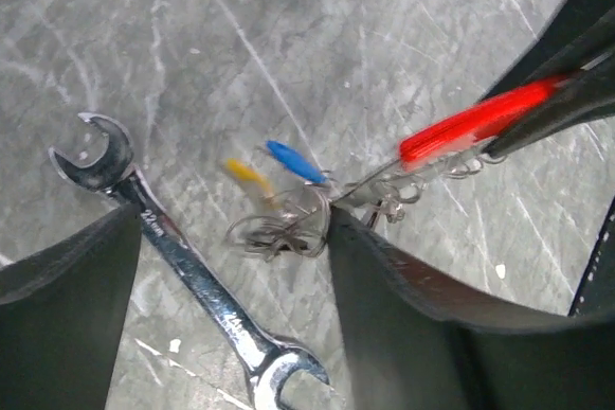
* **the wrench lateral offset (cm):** right: 2.1
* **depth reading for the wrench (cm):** 27.7
